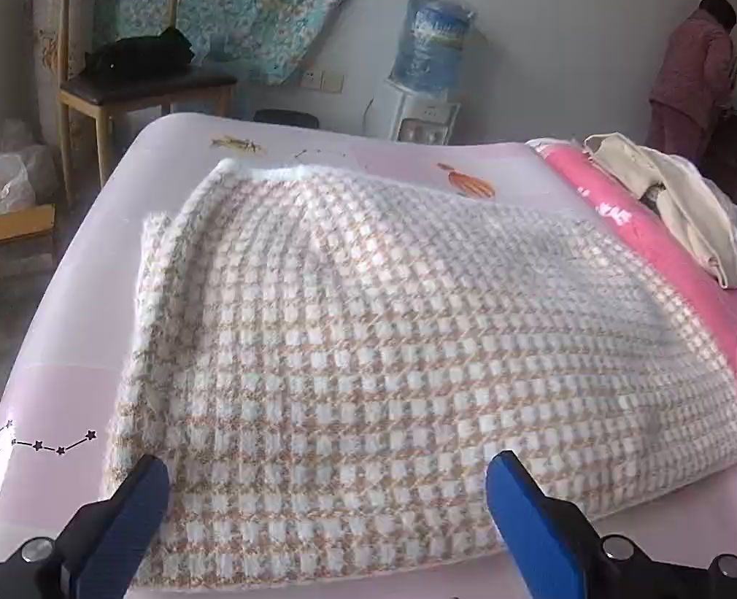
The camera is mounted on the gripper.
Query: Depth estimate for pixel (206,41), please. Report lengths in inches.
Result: 52.8 in
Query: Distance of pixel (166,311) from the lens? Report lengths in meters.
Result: 0.203 m
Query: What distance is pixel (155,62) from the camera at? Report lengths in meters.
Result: 0.918 m
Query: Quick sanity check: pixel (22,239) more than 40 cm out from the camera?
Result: Yes
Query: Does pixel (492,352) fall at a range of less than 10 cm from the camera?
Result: No
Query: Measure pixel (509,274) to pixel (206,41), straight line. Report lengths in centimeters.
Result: 154.8 cm
